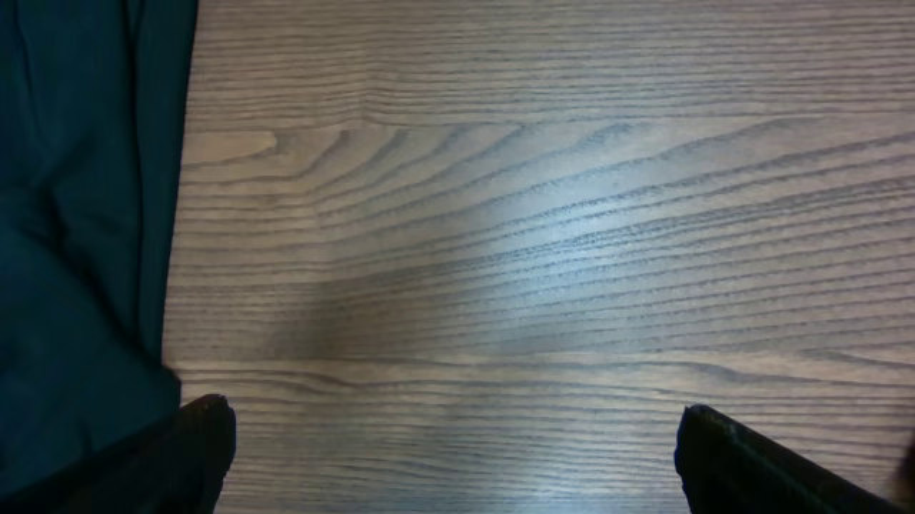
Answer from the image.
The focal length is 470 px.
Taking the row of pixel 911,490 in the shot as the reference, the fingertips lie above it.
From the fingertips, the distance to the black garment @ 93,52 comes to 11 inches.
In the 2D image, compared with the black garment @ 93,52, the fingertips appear lower.
